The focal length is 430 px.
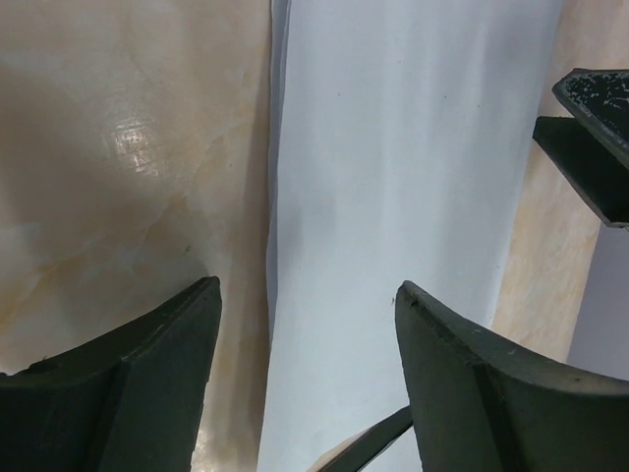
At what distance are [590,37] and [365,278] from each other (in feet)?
0.847

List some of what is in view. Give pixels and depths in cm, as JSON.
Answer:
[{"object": "files", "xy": [391, 197], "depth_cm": 20.3}]

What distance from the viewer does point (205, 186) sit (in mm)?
137

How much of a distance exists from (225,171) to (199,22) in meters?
0.045

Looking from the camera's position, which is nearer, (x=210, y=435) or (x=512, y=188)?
(x=210, y=435)

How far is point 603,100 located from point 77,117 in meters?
0.203

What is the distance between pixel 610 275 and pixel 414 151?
1.616 feet

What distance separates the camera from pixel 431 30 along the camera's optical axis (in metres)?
0.189

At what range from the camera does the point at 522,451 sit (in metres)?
0.062

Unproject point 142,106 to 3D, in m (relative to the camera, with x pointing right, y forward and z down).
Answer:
(-0.048, 0.117, -0.036)

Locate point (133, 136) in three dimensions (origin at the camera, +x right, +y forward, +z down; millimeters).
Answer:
(-51, 118, -28)

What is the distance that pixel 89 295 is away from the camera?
12.2cm

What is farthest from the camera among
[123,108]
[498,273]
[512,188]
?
[498,273]

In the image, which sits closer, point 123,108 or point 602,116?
point 123,108

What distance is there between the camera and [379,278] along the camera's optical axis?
0.216 meters

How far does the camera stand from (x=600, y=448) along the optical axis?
1.99 inches

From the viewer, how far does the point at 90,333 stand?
4.94 inches

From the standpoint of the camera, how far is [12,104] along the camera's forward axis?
0.097 meters
